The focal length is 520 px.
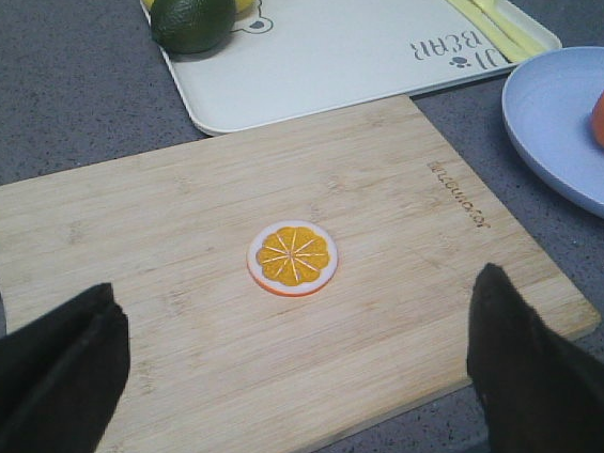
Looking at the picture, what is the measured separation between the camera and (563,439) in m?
0.076

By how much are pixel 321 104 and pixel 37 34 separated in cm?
29.6

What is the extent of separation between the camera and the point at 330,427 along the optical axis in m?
0.270

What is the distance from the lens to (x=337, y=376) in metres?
0.287

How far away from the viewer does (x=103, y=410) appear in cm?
9.5

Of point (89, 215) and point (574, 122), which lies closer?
point (89, 215)

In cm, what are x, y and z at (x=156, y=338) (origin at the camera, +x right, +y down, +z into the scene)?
(-8.1, 6.2, 29.7)

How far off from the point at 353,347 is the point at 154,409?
110 mm

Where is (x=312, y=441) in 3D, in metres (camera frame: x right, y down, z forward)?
(0.005, 0.107, 0.266)

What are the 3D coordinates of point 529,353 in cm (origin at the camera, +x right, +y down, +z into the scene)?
(3.7, 2.0, 8.5)

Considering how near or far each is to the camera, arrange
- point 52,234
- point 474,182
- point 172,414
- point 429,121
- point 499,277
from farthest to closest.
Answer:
point 429,121 > point 474,182 > point 52,234 > point 172,414 > point 499,277

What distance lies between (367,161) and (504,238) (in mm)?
113

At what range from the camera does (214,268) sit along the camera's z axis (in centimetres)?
32.8

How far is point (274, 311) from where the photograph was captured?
1.018 ft

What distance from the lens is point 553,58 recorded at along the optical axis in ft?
1.560

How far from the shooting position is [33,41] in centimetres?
51.5

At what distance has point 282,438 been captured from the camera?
26.5cm

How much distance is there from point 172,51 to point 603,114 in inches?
14.71

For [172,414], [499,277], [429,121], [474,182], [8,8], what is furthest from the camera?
[8,8]

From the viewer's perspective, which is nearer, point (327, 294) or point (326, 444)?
point (326, 444)

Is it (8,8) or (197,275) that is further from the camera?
(8,8)

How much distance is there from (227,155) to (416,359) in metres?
0.203

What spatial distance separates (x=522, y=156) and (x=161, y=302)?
0.279 metres
